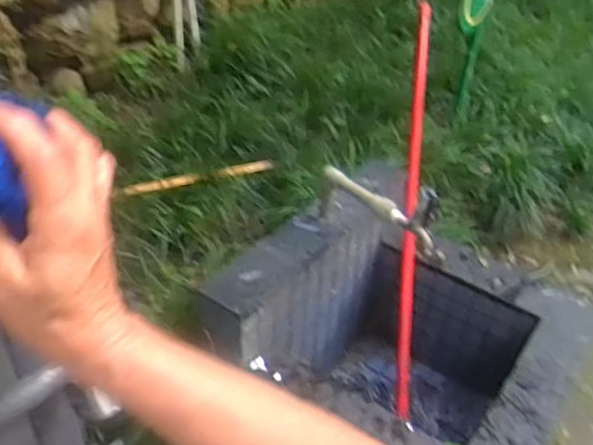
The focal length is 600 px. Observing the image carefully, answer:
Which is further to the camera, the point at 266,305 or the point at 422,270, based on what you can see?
the point at 422,270

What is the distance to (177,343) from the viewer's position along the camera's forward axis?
34.8cm

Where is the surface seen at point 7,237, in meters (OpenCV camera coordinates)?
(-0.143, 0.008, 0.301)

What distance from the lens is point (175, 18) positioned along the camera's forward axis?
7.645 ft

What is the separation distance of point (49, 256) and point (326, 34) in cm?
234.3

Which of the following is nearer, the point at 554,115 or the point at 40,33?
the point at 40,33

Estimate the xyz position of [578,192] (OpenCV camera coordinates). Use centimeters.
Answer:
(101.3, -10.6, 213.6)

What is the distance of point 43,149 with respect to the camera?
0.293 m

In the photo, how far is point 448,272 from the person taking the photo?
140.7 cm

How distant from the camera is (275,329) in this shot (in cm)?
119.6

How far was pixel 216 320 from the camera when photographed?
3.573ft

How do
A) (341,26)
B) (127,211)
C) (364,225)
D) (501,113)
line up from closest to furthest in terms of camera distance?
(364,225) < (127,211) < (501,113) < (341,26)

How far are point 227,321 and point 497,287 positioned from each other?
0.651 m

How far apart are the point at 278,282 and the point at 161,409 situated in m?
0.815

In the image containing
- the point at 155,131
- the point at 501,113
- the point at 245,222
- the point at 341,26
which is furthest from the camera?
the point at 341,26

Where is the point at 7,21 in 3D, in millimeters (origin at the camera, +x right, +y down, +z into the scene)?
(-846, -588, 1777)

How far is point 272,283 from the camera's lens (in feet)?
3.682

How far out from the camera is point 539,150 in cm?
207.6

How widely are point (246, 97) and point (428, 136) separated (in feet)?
2.069

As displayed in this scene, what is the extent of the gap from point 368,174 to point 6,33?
3.874 ft

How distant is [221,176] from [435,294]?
27.04 inches

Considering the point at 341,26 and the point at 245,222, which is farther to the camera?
the point at 341,26

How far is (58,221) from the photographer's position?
297mm
